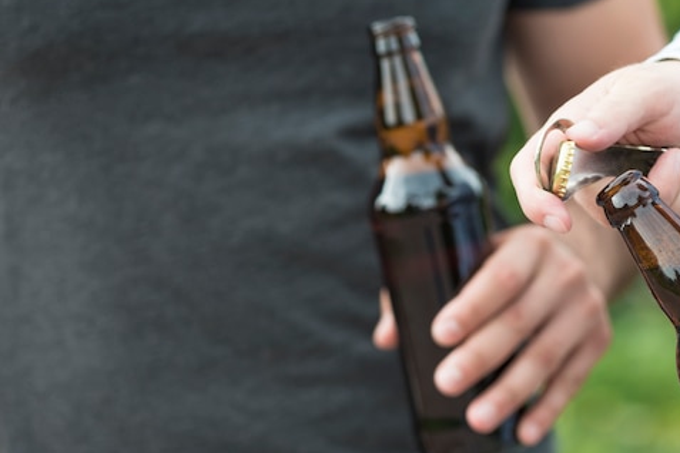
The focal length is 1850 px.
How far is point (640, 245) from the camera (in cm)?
77.8
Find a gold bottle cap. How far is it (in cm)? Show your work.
Pixel: (562, 168)
Edges: (558, 195), (568, 140)
Apparent span = sqrt((568 - 558)^2 + (195 - 140)^2) = 56 px
True span: about 2.4 cm
Distance = focal length * true span / apparent span = 1850 * 2.4 / 56 = 79.3 cm
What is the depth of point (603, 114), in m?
0.769
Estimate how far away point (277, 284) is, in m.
1.172
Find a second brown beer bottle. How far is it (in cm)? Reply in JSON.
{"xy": [425, 235], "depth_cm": 110.0}
